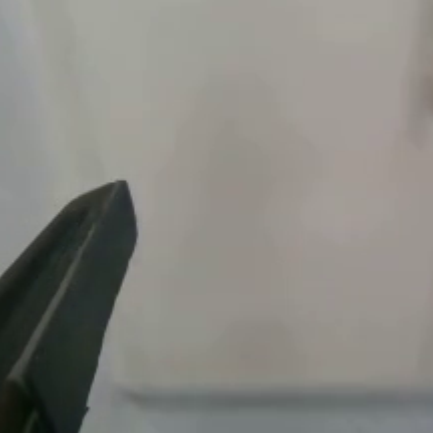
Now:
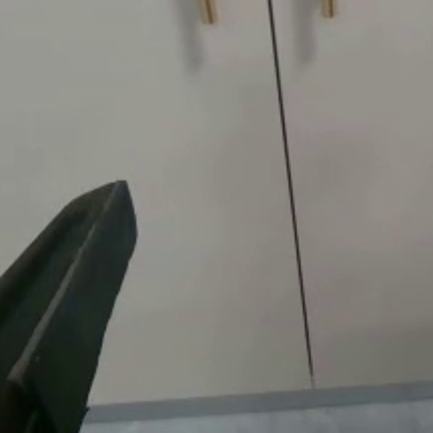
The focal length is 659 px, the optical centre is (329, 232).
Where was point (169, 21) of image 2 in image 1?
[414, 112]
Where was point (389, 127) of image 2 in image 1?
out of view
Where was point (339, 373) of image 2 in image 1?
out of view
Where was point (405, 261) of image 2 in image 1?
out of view
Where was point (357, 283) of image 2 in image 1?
out of view
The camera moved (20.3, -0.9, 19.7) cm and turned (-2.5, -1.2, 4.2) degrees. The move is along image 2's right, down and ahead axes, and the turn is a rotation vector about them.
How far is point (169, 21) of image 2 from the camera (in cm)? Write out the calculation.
Match in image 1: (414, 112)
Lens distortion: small
Without the rotation = (414, 112) rotated by (2.5, 1.2, -4.2) degrees = (419, 75)
Disparity in x = 419 - 169 = 250 px
Pixels from centre = 419 - 329 = 90 px
Depth = (focal length × move right - pixels from centre × move ahead) / disparity = (659 × 20.3 - 90 × 19.7) / 250 = (13377.7 - 1773) / 250 = 11604.7 / 250 = 46.4 cm
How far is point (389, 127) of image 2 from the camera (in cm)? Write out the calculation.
Match in image 1: out of view, so can't triangulate
Estimated depth ≈ 53.6 cm
